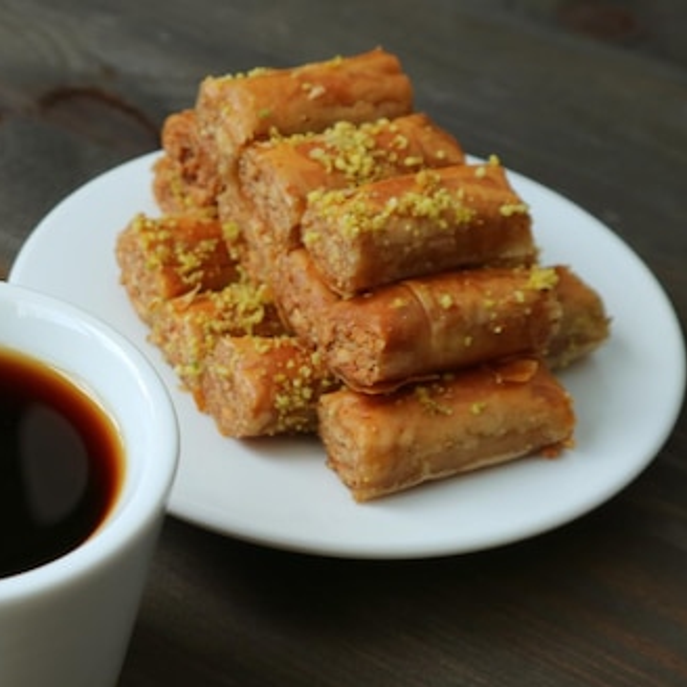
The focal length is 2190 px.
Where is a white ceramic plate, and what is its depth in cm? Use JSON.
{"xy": [438, 507], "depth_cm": 47.4}
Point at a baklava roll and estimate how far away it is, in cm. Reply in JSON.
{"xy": [442, 426], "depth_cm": 47.9}
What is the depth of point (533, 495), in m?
0.477
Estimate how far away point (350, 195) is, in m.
0.499
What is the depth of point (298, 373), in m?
0.492
